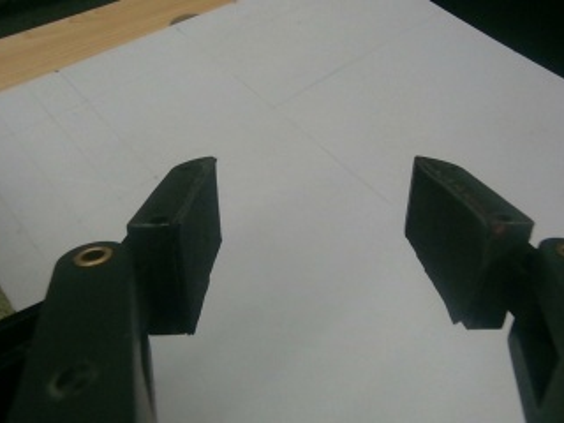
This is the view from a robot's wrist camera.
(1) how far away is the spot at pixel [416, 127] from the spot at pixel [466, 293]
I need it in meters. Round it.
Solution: That's roughly 0.28 m.
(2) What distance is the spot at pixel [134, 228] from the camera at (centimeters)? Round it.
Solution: I'd estimate 8 cm.
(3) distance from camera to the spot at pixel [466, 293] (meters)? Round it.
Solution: The camera is 0.08 m from the spot at pixel [466, 293].
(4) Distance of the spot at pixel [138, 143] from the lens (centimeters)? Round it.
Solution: The spot at pixel [138, 143] sits about 30 cm away.
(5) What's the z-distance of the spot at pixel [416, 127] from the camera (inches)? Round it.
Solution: I'd say 13 in.
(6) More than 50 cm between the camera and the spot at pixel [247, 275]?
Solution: No.
